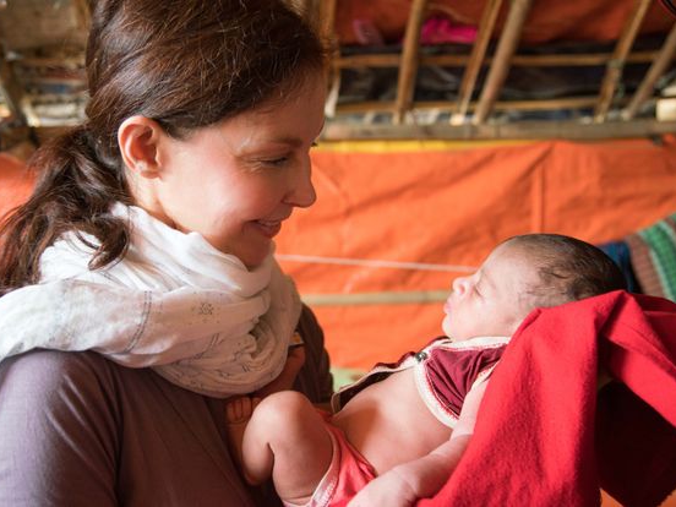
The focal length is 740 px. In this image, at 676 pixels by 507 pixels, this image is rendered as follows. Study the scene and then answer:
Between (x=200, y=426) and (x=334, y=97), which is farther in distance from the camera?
(x=334, y=97)

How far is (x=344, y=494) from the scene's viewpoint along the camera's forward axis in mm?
897

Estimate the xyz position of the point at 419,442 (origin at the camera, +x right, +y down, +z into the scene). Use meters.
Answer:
(0.11, 0.24, 0.96)

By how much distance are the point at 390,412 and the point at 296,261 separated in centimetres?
161

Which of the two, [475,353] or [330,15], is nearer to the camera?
[475,353]

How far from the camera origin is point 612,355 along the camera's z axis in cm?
79

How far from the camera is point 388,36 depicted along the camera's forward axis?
2.73 m

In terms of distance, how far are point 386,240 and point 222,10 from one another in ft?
5.91

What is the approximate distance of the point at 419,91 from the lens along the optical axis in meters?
2.92

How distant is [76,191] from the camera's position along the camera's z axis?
97 cm

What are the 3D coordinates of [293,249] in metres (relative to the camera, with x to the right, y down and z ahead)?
(-0.16, -0.02, 2.60)

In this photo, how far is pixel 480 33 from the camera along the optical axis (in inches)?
104

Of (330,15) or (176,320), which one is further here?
(330,15)

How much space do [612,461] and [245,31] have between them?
68 centimetres

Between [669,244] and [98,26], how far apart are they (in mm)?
2159

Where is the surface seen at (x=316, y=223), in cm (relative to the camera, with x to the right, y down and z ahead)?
(-8, -11, 261)

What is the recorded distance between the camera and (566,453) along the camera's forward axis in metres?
0.73

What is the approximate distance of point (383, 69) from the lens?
281 centimetres

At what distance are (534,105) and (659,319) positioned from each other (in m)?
2.33

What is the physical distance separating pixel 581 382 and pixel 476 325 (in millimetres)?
286

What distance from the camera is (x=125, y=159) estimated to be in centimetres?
90
